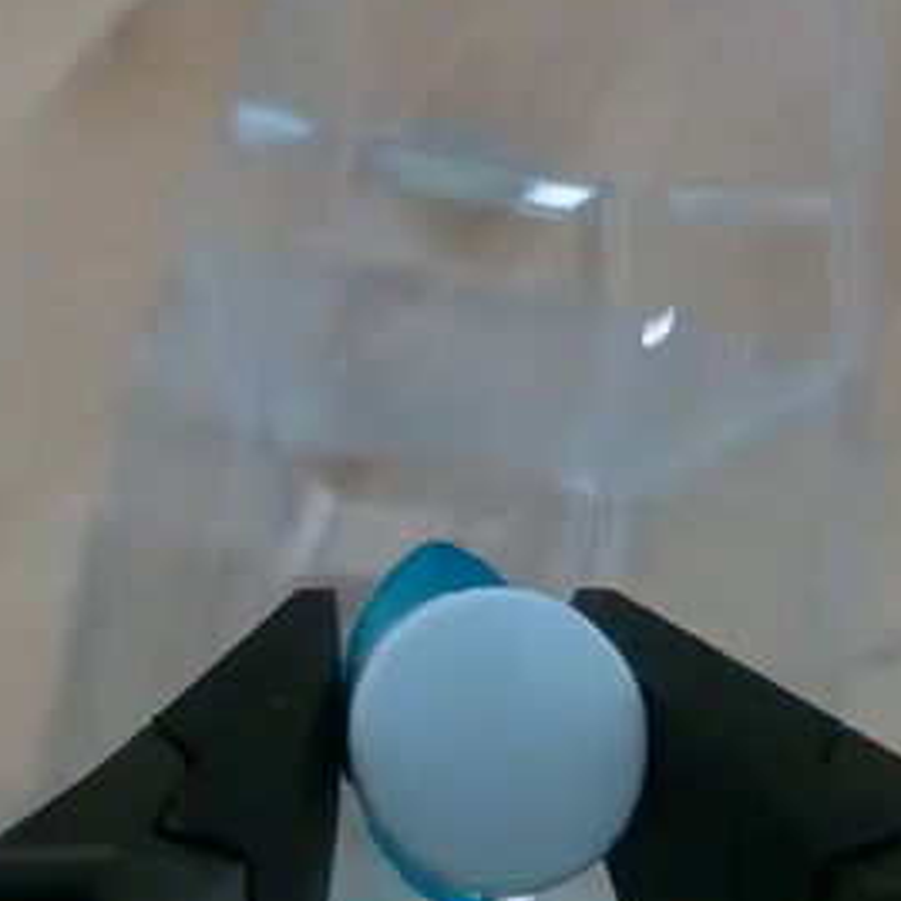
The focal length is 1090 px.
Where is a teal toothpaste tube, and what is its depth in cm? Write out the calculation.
Location: (485, 737)
Edge pixels: (404, 884), (557, 599)
Size in pixels = sqrt((557 - 404)**2 + (884 - 599)**2) = 323 px
True size ~ 2.3 cm
Distance from the camera = focal length * true size / size in pixels = 1090 * 2.3 / 323 = 7.8 cm
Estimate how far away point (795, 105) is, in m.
0.188
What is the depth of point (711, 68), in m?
0.188
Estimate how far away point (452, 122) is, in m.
0.185
